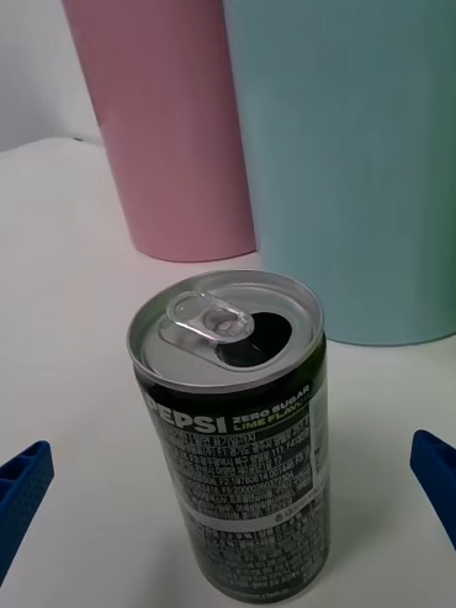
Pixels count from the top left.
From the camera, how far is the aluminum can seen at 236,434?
about 11.5 cm
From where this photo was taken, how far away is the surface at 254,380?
about 11.0 cm
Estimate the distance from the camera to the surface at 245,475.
about 12.4 cm
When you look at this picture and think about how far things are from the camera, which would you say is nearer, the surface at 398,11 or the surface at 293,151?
the surface at 398,11
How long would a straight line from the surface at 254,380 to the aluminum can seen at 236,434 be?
about 1.6 cm
